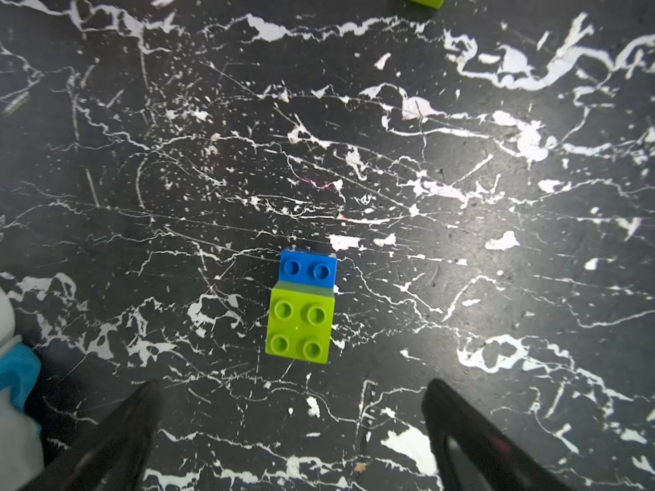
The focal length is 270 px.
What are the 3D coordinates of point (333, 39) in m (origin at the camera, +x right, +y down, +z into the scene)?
(0.003, -0.125, 0.177)

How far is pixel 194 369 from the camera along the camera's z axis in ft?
0.645

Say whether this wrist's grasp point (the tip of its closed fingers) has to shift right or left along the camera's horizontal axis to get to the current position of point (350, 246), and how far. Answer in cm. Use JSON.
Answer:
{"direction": "right", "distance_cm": 2.5}

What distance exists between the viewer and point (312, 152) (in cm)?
18.3

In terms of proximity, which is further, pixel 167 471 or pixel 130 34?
pixel 167 471

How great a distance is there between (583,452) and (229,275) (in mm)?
261

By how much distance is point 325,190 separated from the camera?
0.186 meters

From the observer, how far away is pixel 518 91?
182 millimetres

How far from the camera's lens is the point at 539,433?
0.203 m

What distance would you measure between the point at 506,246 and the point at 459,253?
2.9 cm

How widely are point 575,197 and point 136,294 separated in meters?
0.301

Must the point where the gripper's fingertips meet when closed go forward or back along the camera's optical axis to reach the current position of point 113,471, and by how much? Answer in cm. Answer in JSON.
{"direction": "back", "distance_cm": 2.8}

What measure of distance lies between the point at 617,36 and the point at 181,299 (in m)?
0.315

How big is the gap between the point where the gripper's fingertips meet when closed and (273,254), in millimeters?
107

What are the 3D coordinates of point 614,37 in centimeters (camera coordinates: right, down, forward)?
(16.6, -11.4, 18.1)

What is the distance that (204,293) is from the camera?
0.628ft

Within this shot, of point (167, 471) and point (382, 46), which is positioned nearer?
point (382, 46)

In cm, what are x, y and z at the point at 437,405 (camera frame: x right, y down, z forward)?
(3.5, 4.8, 9.5)

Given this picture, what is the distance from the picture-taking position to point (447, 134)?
0.603ft

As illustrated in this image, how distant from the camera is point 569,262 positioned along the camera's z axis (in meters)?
0.193

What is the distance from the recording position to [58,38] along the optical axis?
17.3 centimetres

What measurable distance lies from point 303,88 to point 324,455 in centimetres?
24.2

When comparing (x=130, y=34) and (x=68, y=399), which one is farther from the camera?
(x=68, y=399)

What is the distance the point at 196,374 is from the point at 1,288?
0.560ft

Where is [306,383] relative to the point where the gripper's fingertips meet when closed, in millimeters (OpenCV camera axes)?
(-5, 43, 103)
